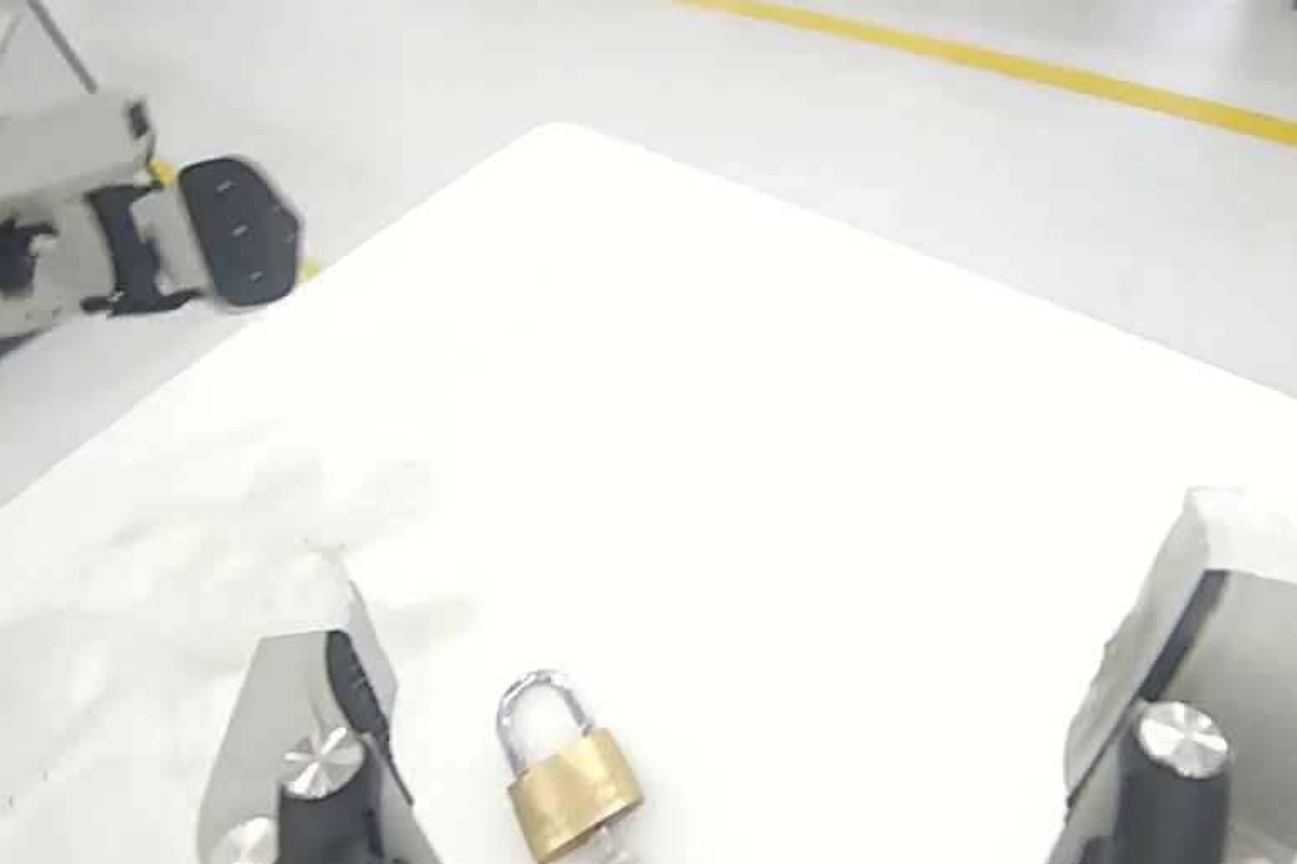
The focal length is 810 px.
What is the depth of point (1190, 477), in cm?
35.4
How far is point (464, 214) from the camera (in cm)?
58.5
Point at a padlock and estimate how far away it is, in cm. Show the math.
Position in the image: (583, 789)
Edge pixels: (513, 781), (606, 731)
Apparent span = √((606 - 513)² + (781 - 731)²) = 106 px
True span ≈ 4.1 cm
Depth = focal length × true span / apparent span = 810 × 4.1 / 106 = 31.3 cm
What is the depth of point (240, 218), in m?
0.291
